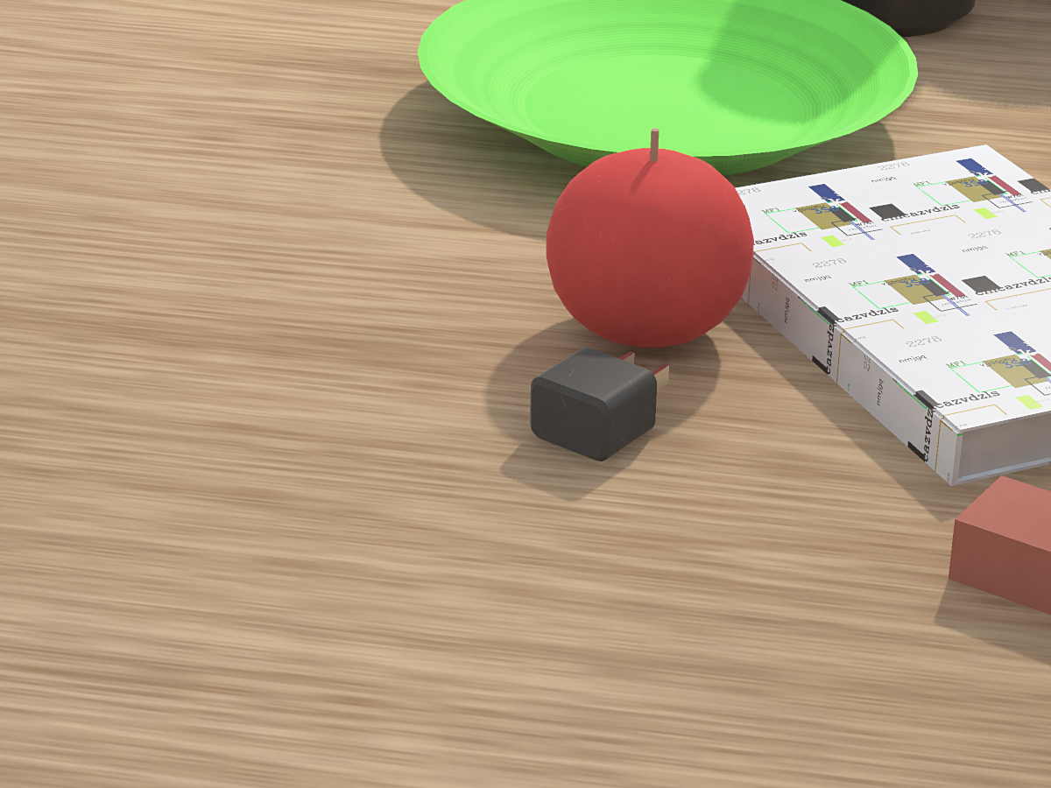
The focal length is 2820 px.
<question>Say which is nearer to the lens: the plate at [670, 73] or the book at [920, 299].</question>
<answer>The book.</answer>
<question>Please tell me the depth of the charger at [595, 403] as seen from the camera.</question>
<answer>0.812 metres.</answer>
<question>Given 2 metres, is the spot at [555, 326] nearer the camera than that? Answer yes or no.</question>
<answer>Yes.</answer>
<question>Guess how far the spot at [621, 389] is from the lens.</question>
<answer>0.818 metres.</answer>
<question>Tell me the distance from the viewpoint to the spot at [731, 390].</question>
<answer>0.861 metres.</answer>
